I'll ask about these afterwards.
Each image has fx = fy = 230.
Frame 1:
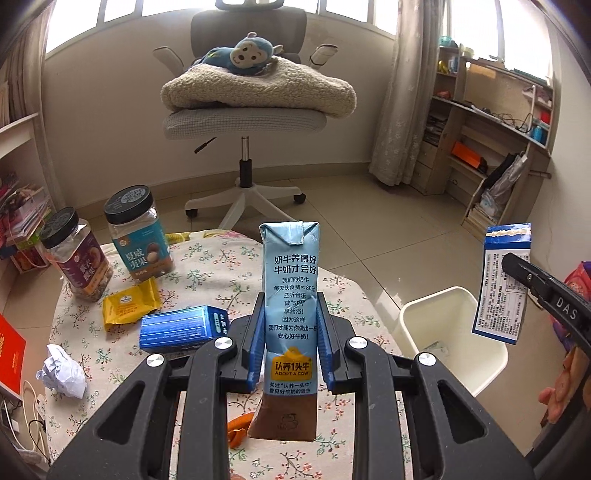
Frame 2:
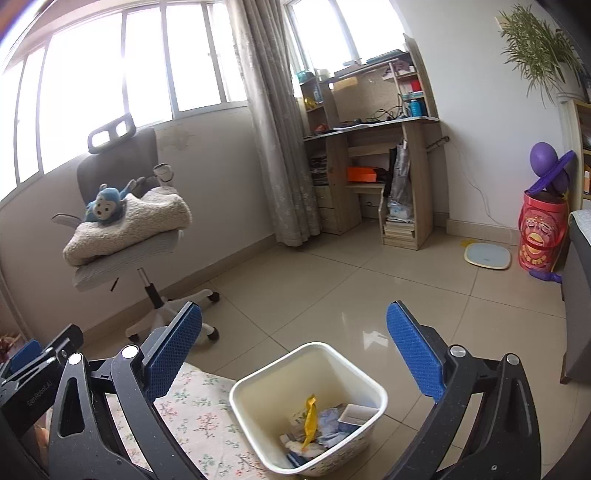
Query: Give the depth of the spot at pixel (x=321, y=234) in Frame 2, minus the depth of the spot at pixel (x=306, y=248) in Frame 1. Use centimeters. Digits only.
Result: 158
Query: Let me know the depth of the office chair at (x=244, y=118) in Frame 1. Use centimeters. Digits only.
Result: 51
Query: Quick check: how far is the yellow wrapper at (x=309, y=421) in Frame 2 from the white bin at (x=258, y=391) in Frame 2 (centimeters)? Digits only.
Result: 14
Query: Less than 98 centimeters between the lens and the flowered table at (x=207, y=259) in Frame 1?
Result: yes
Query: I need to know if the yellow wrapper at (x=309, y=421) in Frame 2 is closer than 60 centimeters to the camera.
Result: yes
